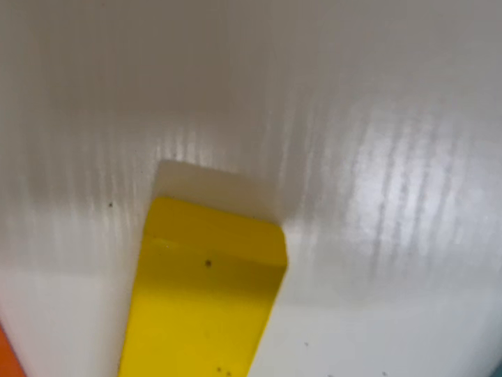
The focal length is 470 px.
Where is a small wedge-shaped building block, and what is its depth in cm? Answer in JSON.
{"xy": [214, 256], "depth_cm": 9.2}
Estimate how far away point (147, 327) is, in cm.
10.4
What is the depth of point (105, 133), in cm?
9.9
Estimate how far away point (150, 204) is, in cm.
10.5
